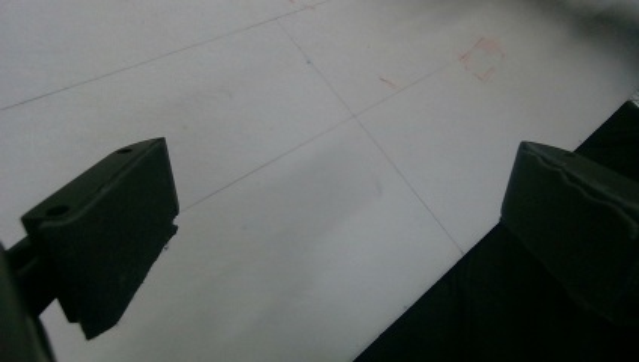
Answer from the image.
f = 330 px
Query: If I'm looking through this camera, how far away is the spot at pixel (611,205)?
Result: About 6.0 cm.
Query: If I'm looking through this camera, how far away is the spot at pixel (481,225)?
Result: About 20.4 cm.
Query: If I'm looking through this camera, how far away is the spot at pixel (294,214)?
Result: About 17.8 cm.
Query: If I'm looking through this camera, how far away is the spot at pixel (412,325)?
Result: About 16.9 cm.
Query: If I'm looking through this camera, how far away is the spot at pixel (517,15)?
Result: About 30.0 cm.
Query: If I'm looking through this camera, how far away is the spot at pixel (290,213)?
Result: About 17.8 cm.
